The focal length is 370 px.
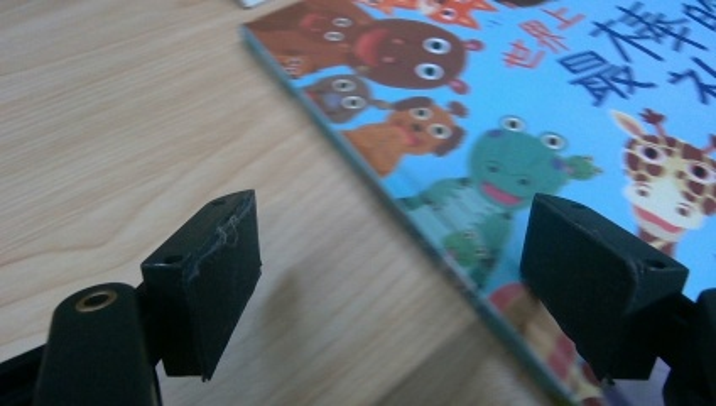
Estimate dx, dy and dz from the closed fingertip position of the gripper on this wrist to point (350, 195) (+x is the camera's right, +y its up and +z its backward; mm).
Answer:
(-12, 10, -14)

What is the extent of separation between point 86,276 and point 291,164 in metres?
0.074

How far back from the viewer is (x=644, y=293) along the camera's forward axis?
61 millimetres

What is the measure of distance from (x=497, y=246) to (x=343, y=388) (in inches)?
2.25

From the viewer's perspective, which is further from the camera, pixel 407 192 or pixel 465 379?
pixel 407 192

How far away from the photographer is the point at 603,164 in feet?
0.409

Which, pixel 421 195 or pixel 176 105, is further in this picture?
pixel 176 105

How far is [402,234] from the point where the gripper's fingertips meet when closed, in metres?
0.008

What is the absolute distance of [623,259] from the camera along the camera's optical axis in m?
0.063

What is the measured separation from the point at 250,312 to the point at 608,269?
0.296 feet

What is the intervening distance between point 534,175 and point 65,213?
156 mm

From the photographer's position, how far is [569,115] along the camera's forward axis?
0.141m

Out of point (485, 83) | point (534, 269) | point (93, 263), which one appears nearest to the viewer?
point (534, 269)

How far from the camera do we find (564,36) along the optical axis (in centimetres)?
16.2

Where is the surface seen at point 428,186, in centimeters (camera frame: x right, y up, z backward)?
(2.4, 0.6, -12.5)

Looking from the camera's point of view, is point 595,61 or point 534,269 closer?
point 534,269

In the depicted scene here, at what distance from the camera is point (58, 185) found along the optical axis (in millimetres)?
130

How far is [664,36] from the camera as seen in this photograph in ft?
0.531

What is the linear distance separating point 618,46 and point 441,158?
10.4 centimetres

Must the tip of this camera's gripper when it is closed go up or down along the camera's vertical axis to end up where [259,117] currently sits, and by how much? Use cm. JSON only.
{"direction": "up", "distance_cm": 4.2}

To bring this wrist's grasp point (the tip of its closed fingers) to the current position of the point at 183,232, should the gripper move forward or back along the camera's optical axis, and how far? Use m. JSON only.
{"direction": "back", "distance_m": 0.042}

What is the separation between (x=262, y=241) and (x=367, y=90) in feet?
0.232

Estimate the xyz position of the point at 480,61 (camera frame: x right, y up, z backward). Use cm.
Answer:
(5.1, 5.9, -15.3)

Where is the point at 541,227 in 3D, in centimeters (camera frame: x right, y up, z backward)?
(4.3, -0.6, -8.6)

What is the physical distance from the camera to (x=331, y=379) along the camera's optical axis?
0.099 m

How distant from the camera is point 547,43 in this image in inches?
6.27

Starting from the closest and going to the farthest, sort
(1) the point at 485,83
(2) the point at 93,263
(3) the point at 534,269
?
(3) the point at 534,269 < (2) the point at 93,263 < (1) the point at 485,83
